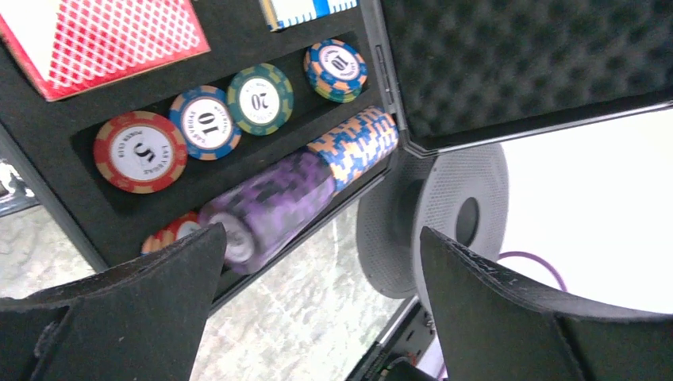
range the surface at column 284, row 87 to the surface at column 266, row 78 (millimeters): 14
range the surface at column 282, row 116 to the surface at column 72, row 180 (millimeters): 114
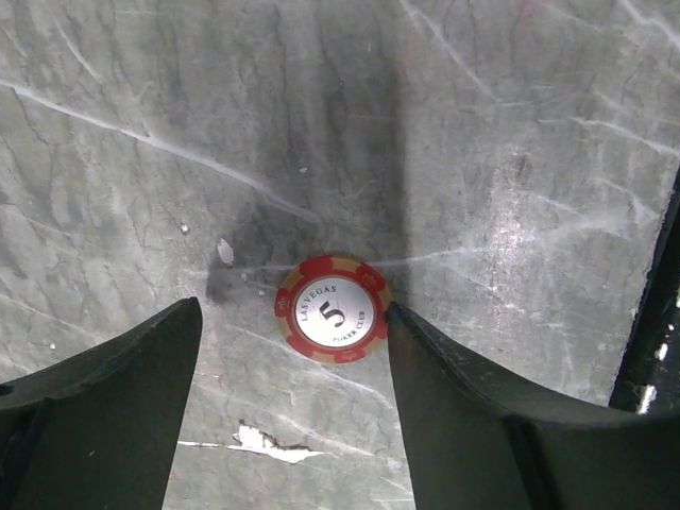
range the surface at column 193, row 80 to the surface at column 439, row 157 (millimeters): 75
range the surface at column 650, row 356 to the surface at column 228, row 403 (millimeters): 149
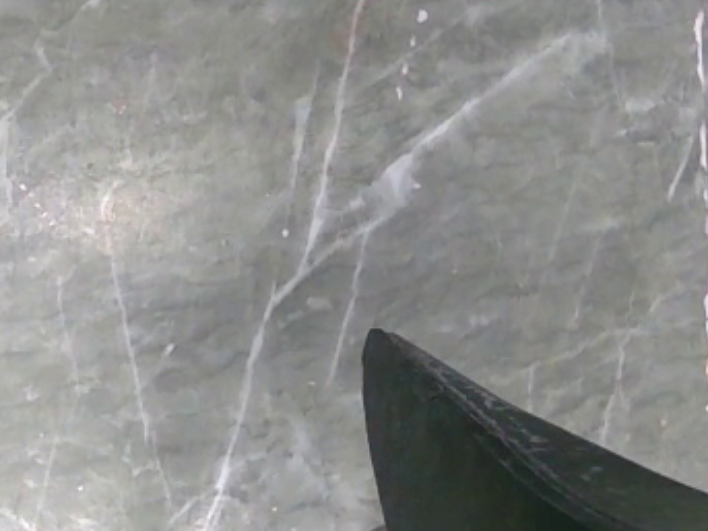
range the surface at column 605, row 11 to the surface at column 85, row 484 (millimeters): 264
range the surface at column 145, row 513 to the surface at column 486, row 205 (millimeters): 174
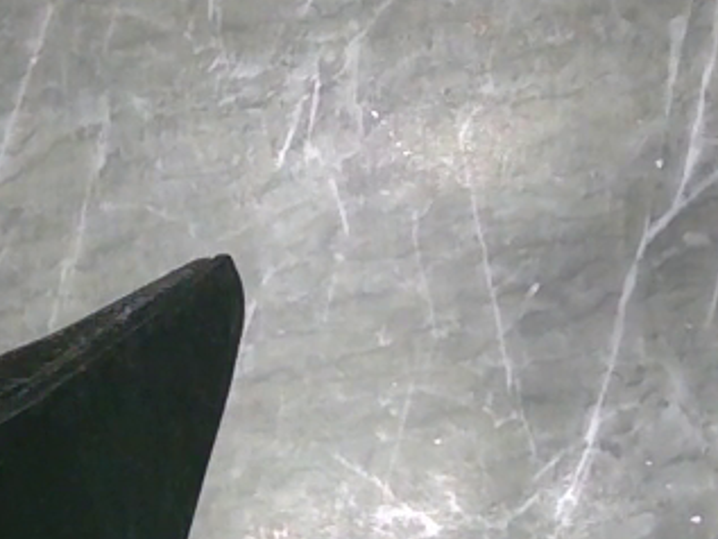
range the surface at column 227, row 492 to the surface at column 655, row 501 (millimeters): 154
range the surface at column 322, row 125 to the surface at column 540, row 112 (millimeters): 78
